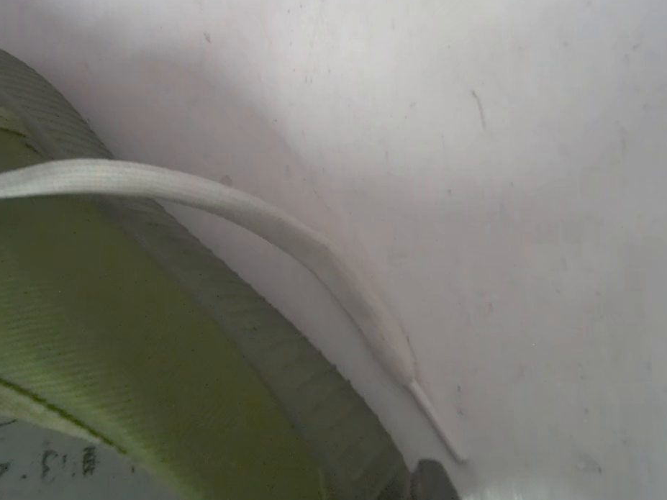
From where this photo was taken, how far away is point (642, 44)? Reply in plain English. 9.9 centimeters from the camera.
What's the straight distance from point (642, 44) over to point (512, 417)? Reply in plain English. Just about 7.7 centimeters.
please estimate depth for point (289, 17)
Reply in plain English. Roughly 12.6 centimeters.
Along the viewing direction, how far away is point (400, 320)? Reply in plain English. Looks like 11.8 centimeters.
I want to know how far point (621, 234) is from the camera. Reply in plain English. The camera is 10.2 centimeters from point (621, 234).
